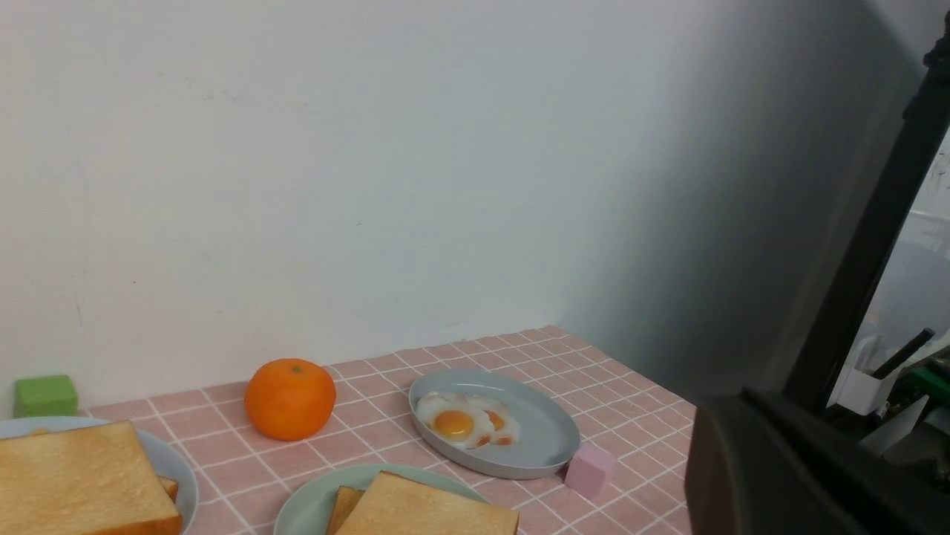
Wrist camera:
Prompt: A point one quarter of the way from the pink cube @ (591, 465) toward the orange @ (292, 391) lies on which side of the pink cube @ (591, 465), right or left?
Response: left

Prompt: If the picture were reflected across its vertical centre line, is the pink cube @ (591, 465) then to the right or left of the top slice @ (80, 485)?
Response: left

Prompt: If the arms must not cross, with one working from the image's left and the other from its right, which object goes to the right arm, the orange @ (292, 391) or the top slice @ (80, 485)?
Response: the orange

